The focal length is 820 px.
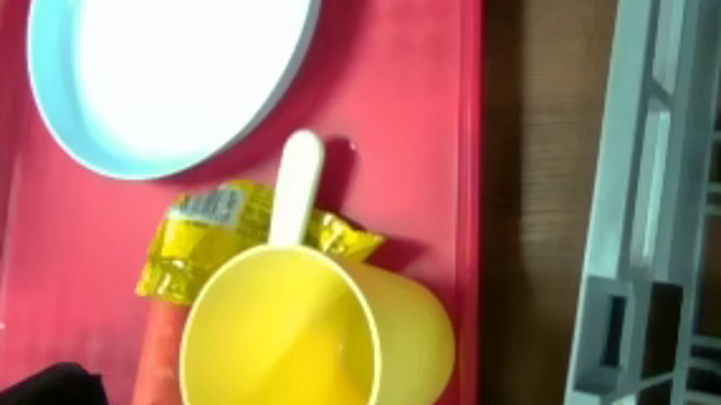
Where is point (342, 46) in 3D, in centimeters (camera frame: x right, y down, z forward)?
(-0.7, -7.2, 37.8)

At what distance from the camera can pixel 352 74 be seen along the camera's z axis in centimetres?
37.3

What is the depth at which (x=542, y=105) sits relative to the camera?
0.33m

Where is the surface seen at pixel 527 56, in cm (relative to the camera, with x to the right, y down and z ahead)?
(7.0, -6.0, 33.2)

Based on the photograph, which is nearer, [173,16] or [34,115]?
[173,16]

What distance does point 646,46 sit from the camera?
208 millimetres

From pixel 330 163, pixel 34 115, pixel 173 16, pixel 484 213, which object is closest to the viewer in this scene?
pixel 484 213

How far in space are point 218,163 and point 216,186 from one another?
0.01 m

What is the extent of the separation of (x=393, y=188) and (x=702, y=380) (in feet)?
0.48

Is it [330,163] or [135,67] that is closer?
[330,163]

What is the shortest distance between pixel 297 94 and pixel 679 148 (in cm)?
19.7

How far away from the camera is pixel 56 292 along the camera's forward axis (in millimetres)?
457

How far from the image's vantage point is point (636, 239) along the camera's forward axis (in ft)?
0.75

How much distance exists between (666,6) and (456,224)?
0.14m

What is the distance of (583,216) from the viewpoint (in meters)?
0.31

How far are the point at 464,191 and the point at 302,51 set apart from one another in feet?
0.34

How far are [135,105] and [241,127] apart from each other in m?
0.09

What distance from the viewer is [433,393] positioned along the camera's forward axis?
31.4 cm

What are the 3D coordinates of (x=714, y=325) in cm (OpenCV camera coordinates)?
(12.5, 4.4, 28.0)

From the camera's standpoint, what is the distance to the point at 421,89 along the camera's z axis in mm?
354

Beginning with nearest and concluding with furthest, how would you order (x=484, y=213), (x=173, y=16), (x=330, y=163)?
1. (x=484, y=213)
2. (x=330, y=163)
3. (x=173, y=16)

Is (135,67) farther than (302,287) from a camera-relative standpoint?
Yes

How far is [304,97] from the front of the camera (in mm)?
386
